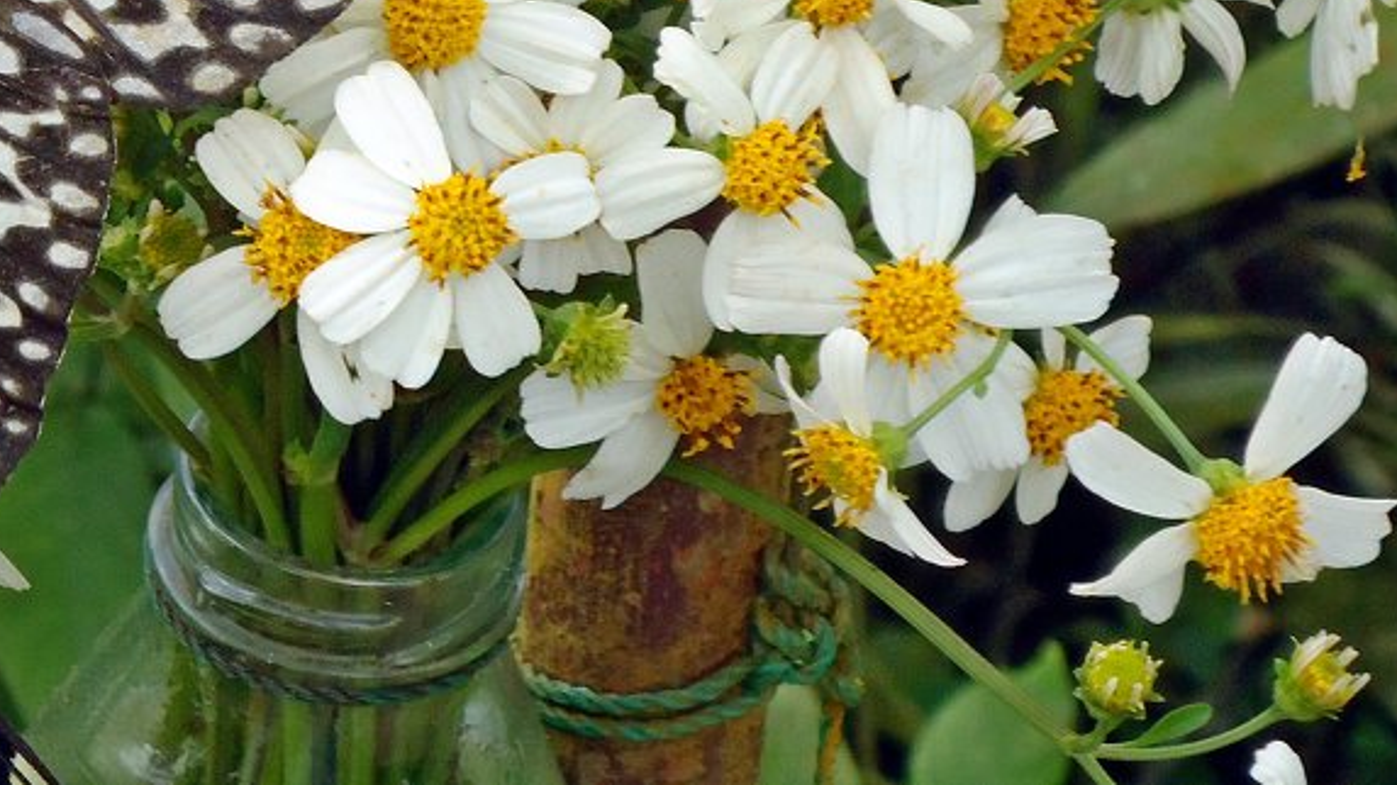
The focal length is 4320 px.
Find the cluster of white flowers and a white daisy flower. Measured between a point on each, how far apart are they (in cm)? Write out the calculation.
Cluster of white flowers: pixel (752, 8), depth ~ 33.3 cm
White daisy flower: pixel (920, 281), depth ~ 33.2 cm
Gap in the image plane ~ 2.4 cm
Depth gap = 33.3 - 33.2 = 0.1 cm
Straight-line distance = sqrt(gap in the image plane**2 + depth gap**2) = sqrt(2.4**2 + 0.1**2) = 2.4 cm
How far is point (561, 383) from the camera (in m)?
0.33
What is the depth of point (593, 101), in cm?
33.3
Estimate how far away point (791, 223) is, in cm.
33.1
